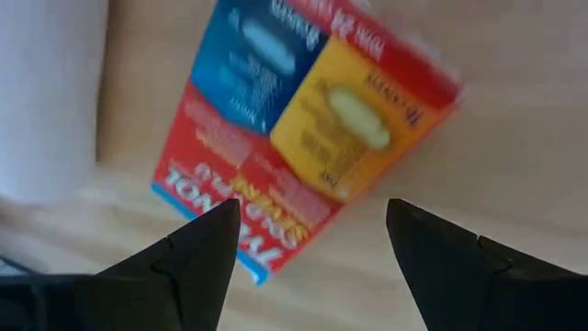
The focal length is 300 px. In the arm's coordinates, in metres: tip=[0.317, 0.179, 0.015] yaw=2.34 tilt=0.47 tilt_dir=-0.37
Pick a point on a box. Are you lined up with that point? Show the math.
Box: at (303, 138)
Where the gripper would land: (327, 207)
Offset right in the image ≈ -0.011 m
Offset up in the image ≈ 0.027 m
Image right, in the arm's axes = (cos(yaw), sin(yaw)) = (cos(2.34), sin(2.34)) = (-0.696, 0.718)
Image up, in the arm's axes = (-sin(yaw), cos(yaw)) = (-0.718, -0.696)
Move = offset right × image right + offset up × image up = -0.011 × (-0.696, 0.718) + 0.027 × (-0.718, -0.696) = (-0.012, -0.027) m
Goal = tip + move = (0.317, 0.179) + (-0.012, -0.027) = (0.305, 0.152) m
Length of the move = √((-0.012)² + (-0.027)²) = 0.030 m
Lined up (within 0.02 m)? 0.030 ≥ 0.02, so no
